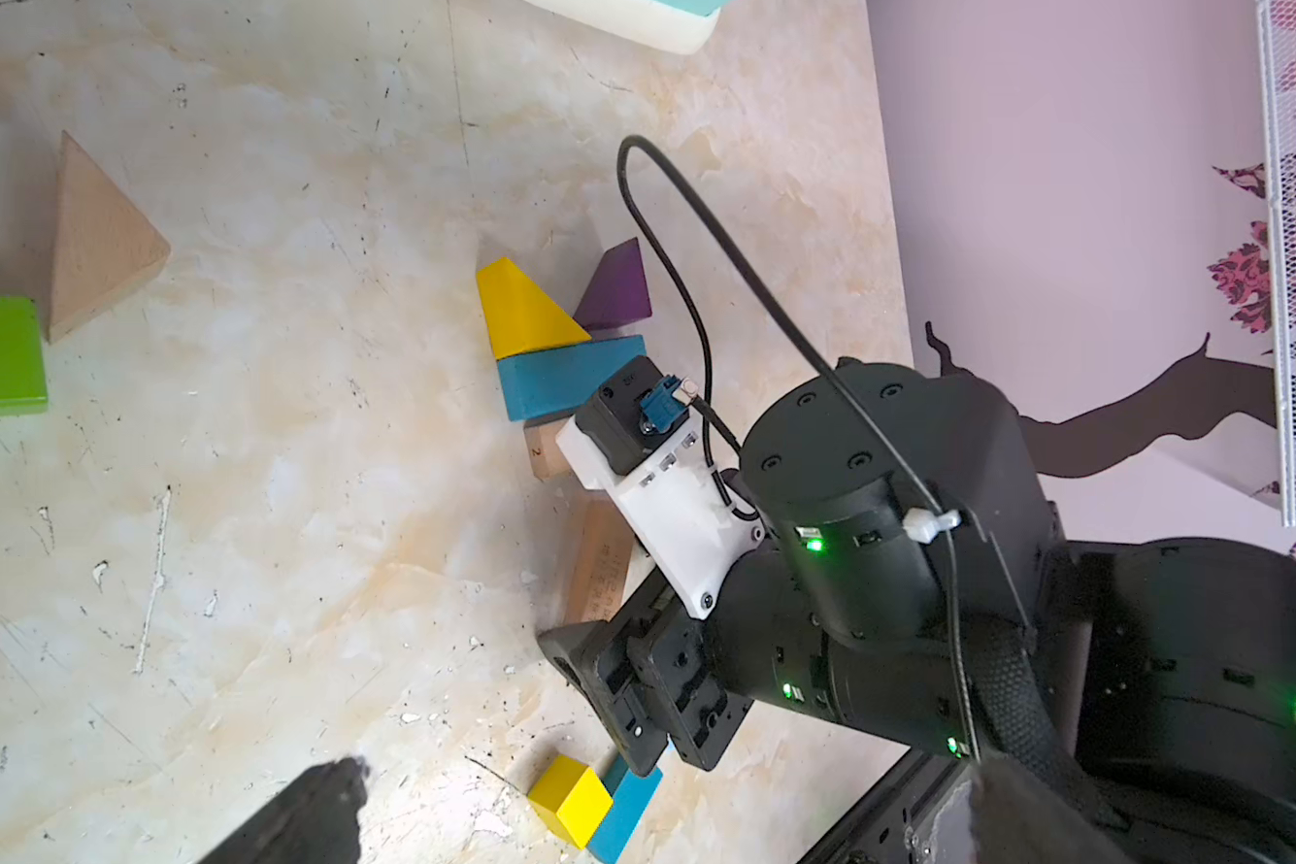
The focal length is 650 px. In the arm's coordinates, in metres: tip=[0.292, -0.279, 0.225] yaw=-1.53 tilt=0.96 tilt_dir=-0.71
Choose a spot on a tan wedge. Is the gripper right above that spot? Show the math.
Tan wedge: pixel (97, 241)
Where the gripper would land: (264, 654)
Offset right in the image ≈ -0.064 m
Offset up in the image ≈ 0.123 m
Image right, in the arm's axes = (cos(yaw), sin(yaw)) = (cos(-1.53), sin(-1.53)) = (0.041, -0.999)
Image up, in the arm's axes = (-sin(yaw), cos(yaw)) = (0.999, 0.041)
Move = offset right × image right + offset up × image up = -0.064 × (0.041, -0.999) + 0.123 × (0.999, 0.041) = (0.120, 0.069) m
New position = tip + move = (0.292, -0.279) + (0.120, 0.069) = (0.412, -0.210) m
Length of the move = √(0.120² + 0.069²) = 0.138 m
Lined up (within 0.02 m)? 0.138 ≥ 0.02, so no
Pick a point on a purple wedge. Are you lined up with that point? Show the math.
Purple wedge: pixel (616, 290)
Where the gripper would land: (264, 654)
Offset right in the image ≈ 0.145 m
Offset up in the image ≈ 0.165 m
Image right, in the arm's axes = (cos(yaw), sin(yaw)) = (cos(-1.53), sin(-1.53)) = (0.041, -0.999)
Image up, in the arm's axes = (-sin(yaw), cos(yaw)) = (0.999, 0.041)
Move = offset right × image right + offset up × image up = 0.145 × (0.041, -0.999) + 0.165 × (0.999, 0.041) = (0.171, -0.138) m
New position = tip + move = (0.292, -0.279) + (0.171, -0.138) = (0.463, -0.417) m
Length of the move = √(0.171² + (-0.138)²) = 0.220 m
Lined up (within 0.02 m)? 0.220 ≥ 0.02, so no
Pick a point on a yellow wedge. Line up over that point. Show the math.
Yellow wedge: pixel (523, 309)
Where the gripper would land: (264, 654)
Offset right in the image ≈ 0.088 m
Offset up in the image ≈ 0.141 m
Image right, in the arm's axes = (cos(yaw), sin(yaw)) = (cos(-1.53), sin(-1.53)) = (0.041, -0.999)
Image up, in the arm's axes = (-sin(yaw), cos(yaw)) = (0.999, 0.041)
Move = offset right × image right + offset up × image up = 0.088 × (0.041, -0.999) + 0.141 × (0.999, 0.041) = (0.144, -0.082) m
New position = tip + move = (0.292, -0.279) + (0.144, -0.082) = (0.436, -0.361) m
Length of the move = √(0.144² + (-0.082)²) = 0.166 m
Lined up already (within 0.02 m)? 0.166 ≥ 0.02, so no
